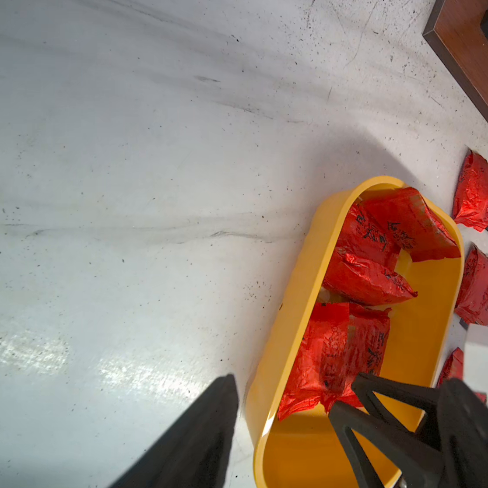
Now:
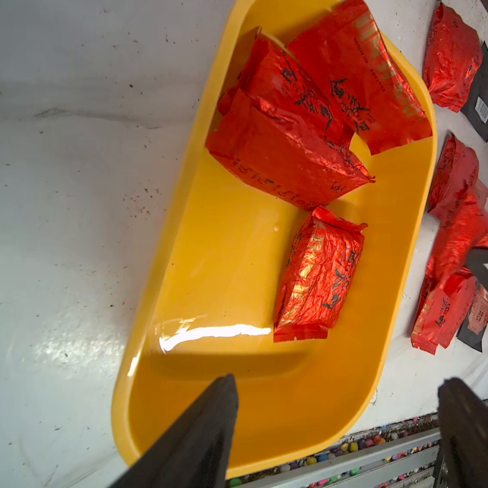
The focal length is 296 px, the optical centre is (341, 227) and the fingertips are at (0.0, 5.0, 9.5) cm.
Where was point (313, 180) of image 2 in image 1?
[373, 296]
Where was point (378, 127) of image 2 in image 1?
[419, 247]
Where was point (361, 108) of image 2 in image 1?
[408, 237]
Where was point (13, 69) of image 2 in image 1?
[206, 209]
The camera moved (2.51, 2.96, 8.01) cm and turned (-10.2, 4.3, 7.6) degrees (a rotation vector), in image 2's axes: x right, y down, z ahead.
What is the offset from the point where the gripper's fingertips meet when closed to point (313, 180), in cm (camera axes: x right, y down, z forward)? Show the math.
In image 1: (373, 296)
Lens distortion: small, but non-square pixels can throw off triangulation
Estimated depth ≈ 18.3 cm
Right of the camera ≈ -1.8 cm
Down from the camera ≈ -2.7 cm
Offset = (right, down, depth) − fingertips = (-1.8, -2.7, 18.3) − (0.0, 5.0, 9.5) = (-1.8, -7.7, 8.8) cm
Between the fingers? no
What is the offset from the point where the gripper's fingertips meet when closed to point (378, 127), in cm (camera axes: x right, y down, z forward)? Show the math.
In image 1: (419, 247)
Lens distortion: small, but non-square pixels can throw off triangulation
Estimated depth ≈ 22.6 cm
Right of the camera ≈ 2.8 cm
Down from the camera ≈ -7.2 cm
Offset = (right, down, depth) − fingertips = (2.8, -7.2, 22.6) − (0.0, 5.0, 9.5) = (2.8, -12.2, 13.1) cm
Between the fingers? no
